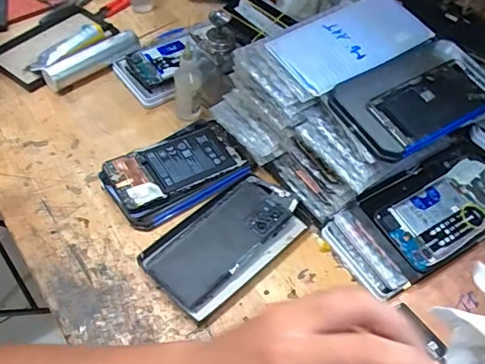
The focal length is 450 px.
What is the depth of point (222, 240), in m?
0.489
